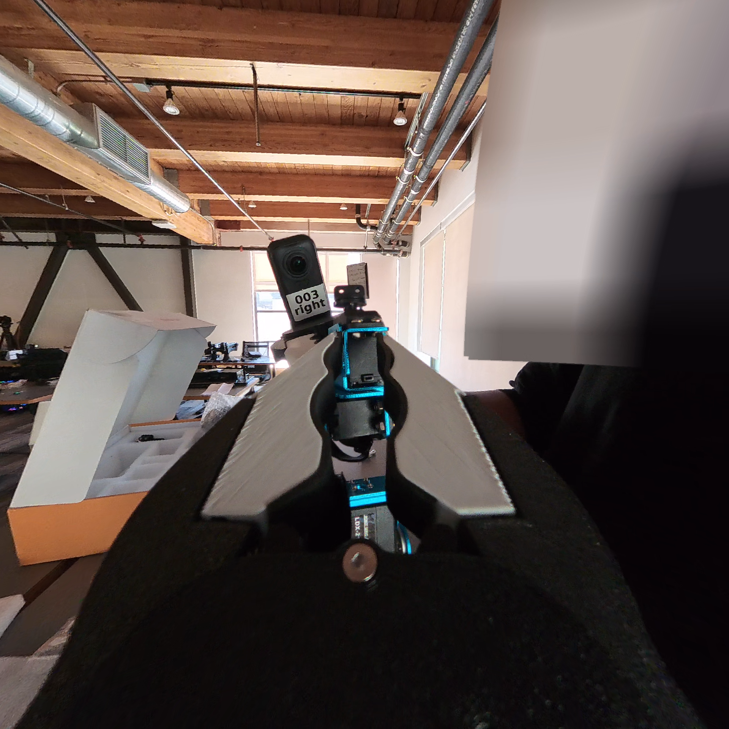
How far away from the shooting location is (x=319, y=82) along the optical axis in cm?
230.8

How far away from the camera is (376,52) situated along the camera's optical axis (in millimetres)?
2137

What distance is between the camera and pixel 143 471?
0.54 meters

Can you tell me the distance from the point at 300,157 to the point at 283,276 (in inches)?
149.96

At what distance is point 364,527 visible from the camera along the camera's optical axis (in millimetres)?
184

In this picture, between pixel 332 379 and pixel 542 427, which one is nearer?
pixel 332 379

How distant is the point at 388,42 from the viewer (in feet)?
7.00

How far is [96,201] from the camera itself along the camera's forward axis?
494.1cm

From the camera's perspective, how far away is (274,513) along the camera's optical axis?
6.3 cm

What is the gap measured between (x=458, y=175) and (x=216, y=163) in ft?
10.45

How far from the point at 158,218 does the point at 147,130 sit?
1306 millimetres

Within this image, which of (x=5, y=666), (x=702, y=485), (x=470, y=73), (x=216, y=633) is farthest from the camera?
(x=470, y=73)

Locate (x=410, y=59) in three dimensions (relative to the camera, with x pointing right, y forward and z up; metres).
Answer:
(0.323, 2.158, 2.152)

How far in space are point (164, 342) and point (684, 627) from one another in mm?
846

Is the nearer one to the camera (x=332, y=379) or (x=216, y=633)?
(x=216, y=633)

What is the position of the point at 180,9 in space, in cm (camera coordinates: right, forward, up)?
(-121.1, 201.8, 234.1)

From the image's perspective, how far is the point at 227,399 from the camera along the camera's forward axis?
72.3cm

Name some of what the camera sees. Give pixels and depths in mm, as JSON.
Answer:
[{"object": "blue-and-black servo assembly", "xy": [357, 388], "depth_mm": 160}]
